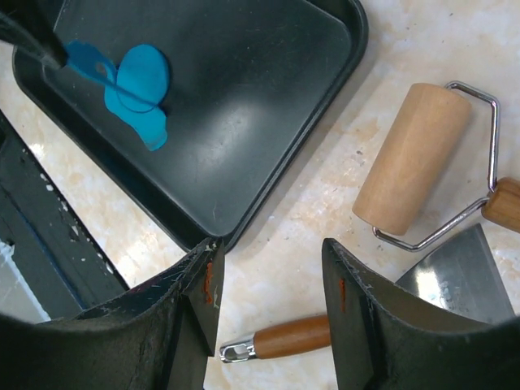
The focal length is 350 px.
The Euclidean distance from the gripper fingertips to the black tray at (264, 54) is 20.2 centimeters.
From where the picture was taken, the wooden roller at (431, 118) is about 21.2 centimeters away.
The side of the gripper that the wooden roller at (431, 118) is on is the right.
